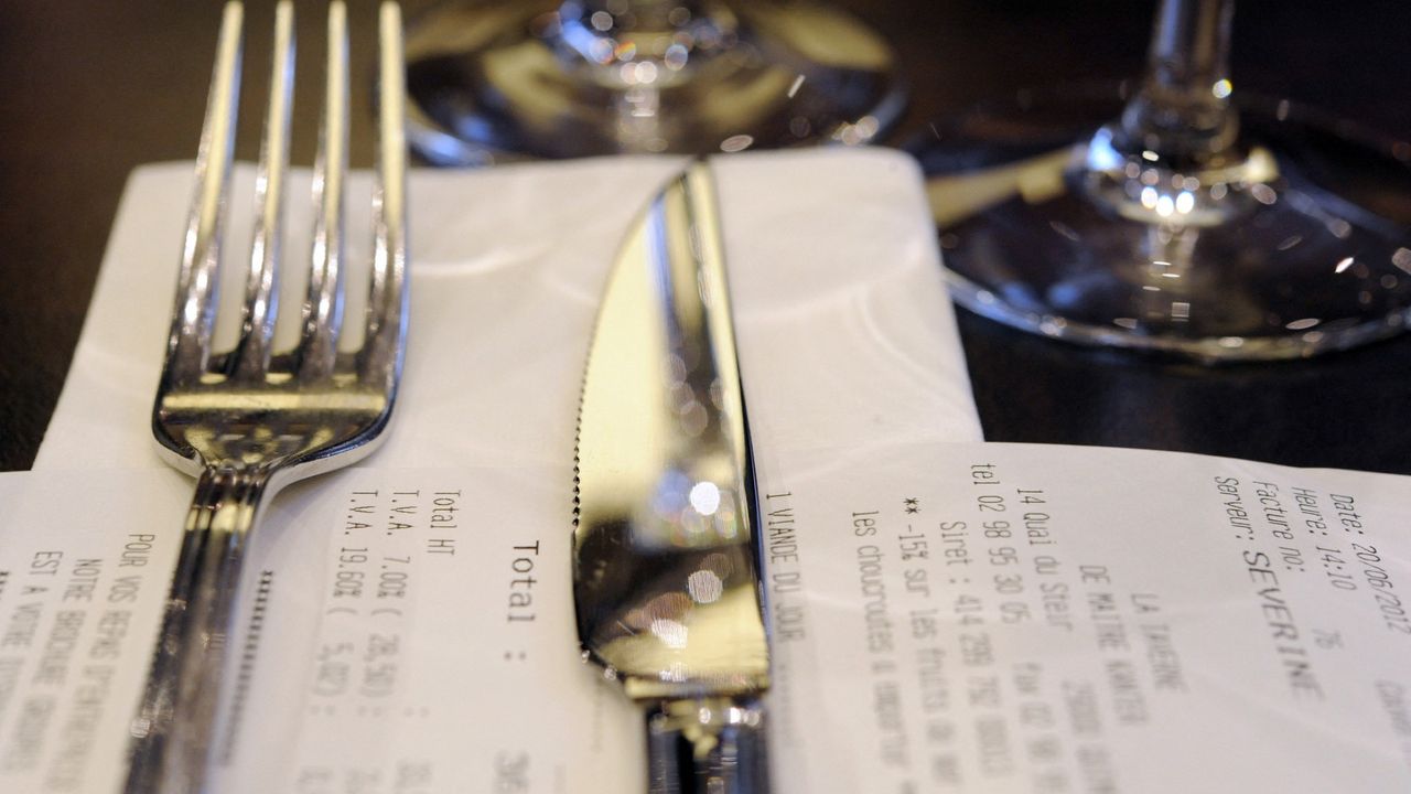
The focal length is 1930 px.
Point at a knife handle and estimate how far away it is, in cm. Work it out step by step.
Pixel: (707, 748)
Endpoints: (648, 747), (765, 748)
Apparent size = sqrt((765 - 648)**2 + (748 - 747)**2) = 117 px
Actual size ~ 1.1 cm
Depth = focal length * actual size / apparent size = 1930 * 1.1 / 117 = 18.1 cm
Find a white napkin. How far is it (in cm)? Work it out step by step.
Pixel: (544, 298)
Endpoints: (85, 326), (946, 298)
Apparent size = sqrt((946 - 85)**2 + (326 - 298)**2) = 861 px
Actual size ~ 10.7 cm
Depth = focal length * actual size / apparent size = 1930 * 10.7 / 861 = 24.0 cm
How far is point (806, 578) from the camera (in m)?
0.200
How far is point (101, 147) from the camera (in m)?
0.295
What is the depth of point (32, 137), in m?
0.298
